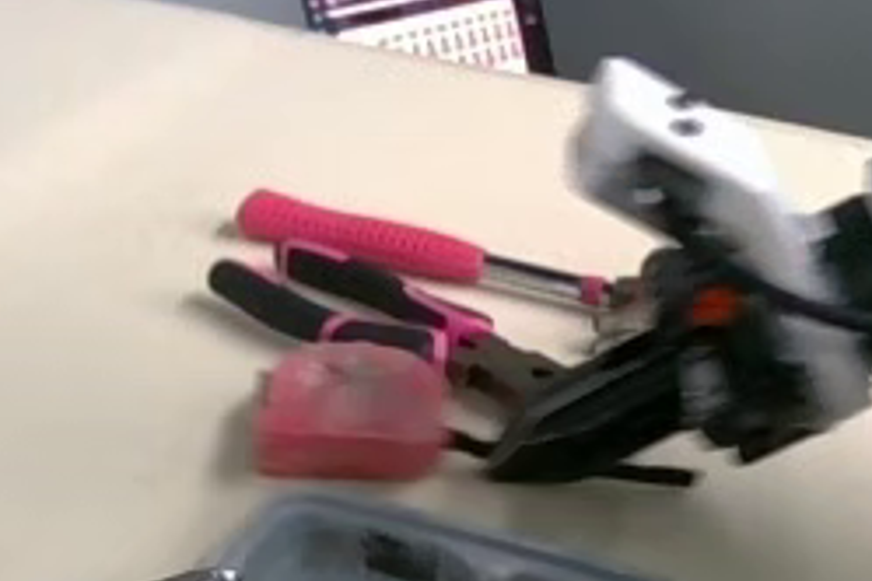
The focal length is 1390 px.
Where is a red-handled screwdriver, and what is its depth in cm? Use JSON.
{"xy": [274, 218], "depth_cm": 51.3}
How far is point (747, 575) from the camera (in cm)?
37.3
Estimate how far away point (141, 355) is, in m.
0.425
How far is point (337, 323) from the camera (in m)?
0.448
